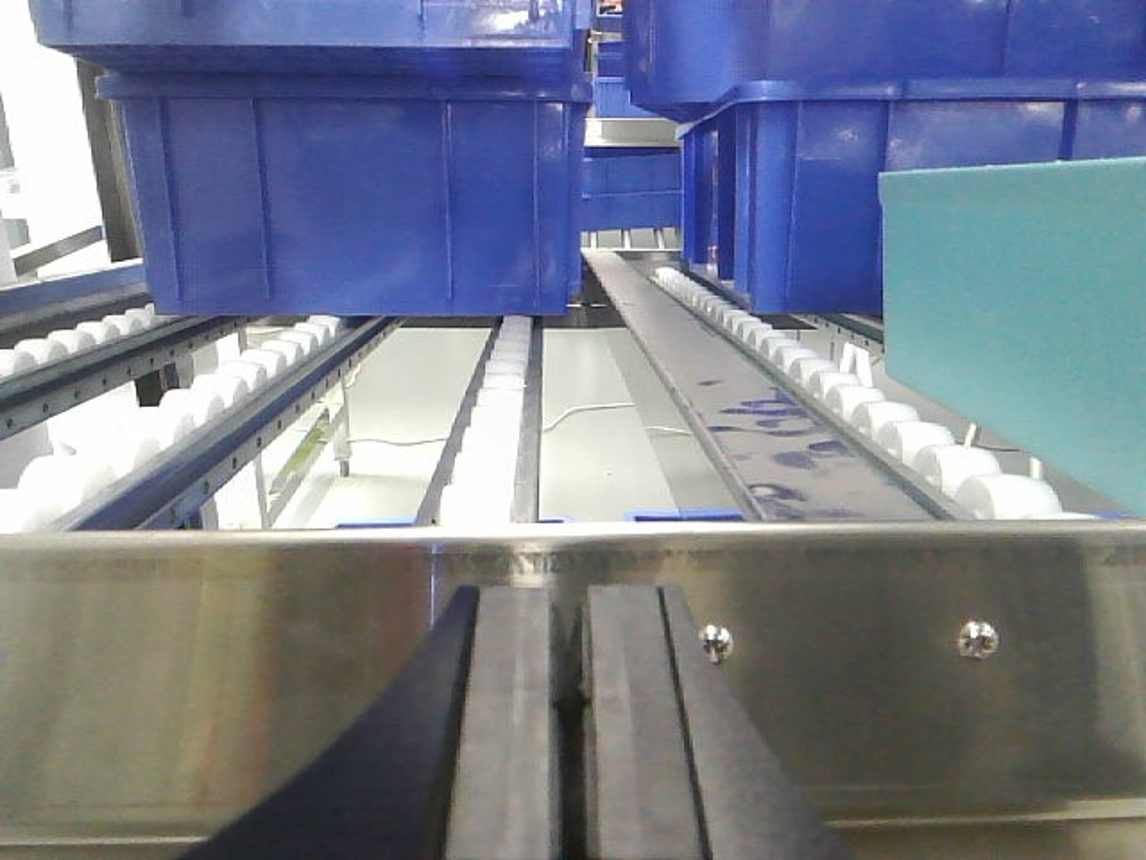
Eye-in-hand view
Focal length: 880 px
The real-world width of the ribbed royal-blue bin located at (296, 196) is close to 6.8 in.
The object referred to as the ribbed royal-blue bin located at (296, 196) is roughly 12.8 in long.
